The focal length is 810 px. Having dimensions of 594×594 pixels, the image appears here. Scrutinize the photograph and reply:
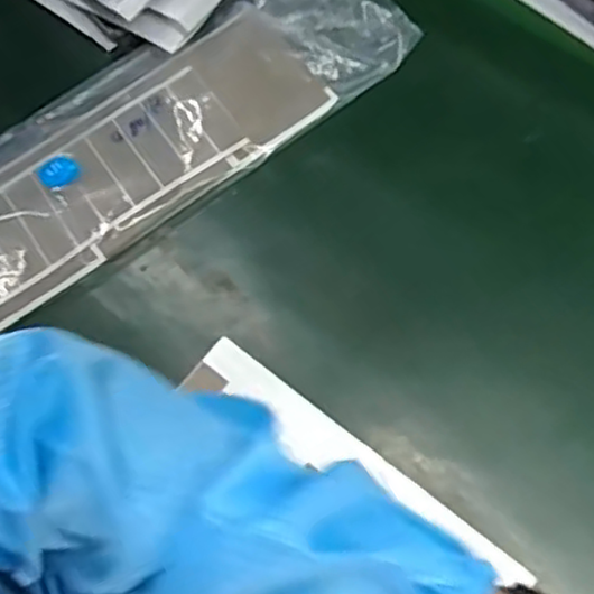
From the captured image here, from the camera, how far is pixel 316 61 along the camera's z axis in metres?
0.55

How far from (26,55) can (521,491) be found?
1.685ft

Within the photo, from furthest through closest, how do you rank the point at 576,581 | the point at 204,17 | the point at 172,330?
the point at 204,17 → the point at 172,330 → the point at 576,581

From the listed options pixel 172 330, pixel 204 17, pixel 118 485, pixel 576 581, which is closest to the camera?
pixel 118 485

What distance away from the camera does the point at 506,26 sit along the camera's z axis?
1.763 feet

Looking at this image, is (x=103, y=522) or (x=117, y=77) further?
(x=117, y=77)

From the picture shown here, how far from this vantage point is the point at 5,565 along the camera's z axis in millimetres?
335

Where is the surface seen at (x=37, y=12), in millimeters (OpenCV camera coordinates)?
(-209, -230, 656)

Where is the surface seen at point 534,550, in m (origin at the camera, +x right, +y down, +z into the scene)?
(0.123, 0.132, 0.419)

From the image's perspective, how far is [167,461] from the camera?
12.50 inches

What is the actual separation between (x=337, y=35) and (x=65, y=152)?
0.672 feet

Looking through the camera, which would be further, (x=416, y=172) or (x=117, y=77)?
(x=117, y=77)

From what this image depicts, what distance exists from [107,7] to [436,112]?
0.24m

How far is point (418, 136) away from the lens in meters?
0.52

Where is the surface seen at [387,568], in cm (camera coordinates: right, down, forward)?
(3.2, 9.7, 29.0)

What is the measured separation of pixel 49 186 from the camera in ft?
1.77

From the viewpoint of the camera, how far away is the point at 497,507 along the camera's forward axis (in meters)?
0.43

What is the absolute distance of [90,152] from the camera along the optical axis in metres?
0.54

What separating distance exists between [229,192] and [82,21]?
8.03 inches

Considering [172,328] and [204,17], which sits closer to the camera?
[172,328]

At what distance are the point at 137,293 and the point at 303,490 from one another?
242 millimetres

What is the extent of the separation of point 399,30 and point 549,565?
34.8cm

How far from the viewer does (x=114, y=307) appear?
0.52m
